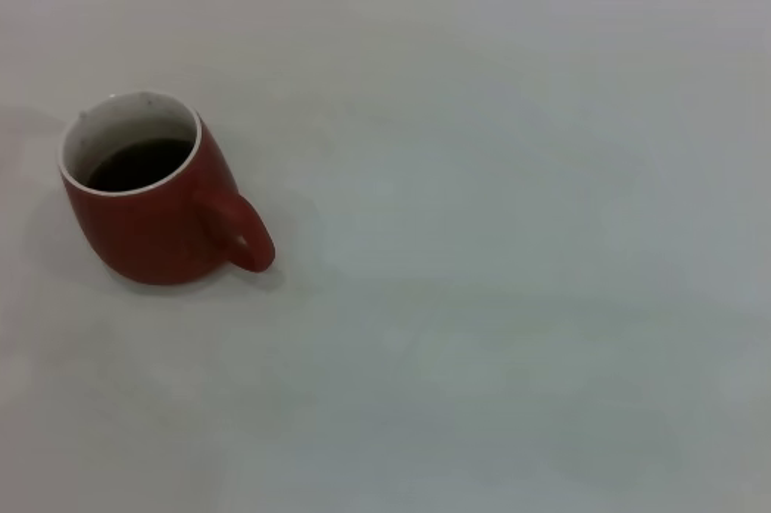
In reality, the cup at pixel <146, 221> is 96 mm wide.
